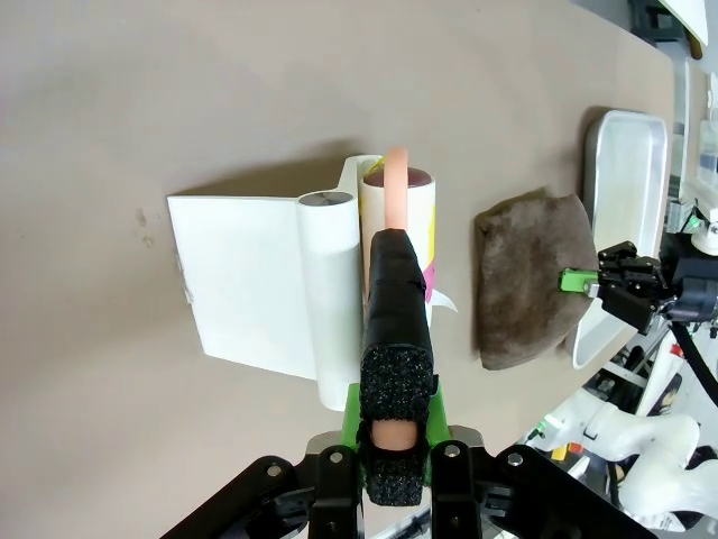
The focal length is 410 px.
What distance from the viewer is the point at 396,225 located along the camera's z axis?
0.178 meters

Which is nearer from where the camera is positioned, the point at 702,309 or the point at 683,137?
the point at 702,309

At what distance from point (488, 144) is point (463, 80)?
6.2 cm

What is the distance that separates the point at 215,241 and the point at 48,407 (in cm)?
15.8

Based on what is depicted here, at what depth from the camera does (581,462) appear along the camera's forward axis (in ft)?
3.408

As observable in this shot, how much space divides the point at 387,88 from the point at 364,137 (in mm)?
40

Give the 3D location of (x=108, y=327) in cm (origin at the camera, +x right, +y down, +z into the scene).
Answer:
(-14.8, 3.0, 20.7)

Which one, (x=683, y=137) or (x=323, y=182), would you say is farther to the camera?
(x=683, y=137)

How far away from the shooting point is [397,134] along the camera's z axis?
275 millimetres

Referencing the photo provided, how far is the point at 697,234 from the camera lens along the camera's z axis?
30.8 cm

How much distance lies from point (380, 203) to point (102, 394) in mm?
206

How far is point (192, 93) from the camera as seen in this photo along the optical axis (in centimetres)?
19.5

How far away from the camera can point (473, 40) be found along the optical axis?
0.283 m

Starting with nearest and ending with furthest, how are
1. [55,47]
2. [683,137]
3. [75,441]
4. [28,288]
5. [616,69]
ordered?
[55,47] → [28,288] → [75,441] → [616,69] → [683,137]

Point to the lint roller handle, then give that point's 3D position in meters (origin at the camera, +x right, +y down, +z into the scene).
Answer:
(395,215), at (0.016, -0.027, 0.176)

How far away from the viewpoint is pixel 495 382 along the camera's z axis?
0.452 m

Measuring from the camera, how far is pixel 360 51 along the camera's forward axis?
23.8 centimetres

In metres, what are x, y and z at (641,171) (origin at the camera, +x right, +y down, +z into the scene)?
(0.454, -0.169, 0.532)
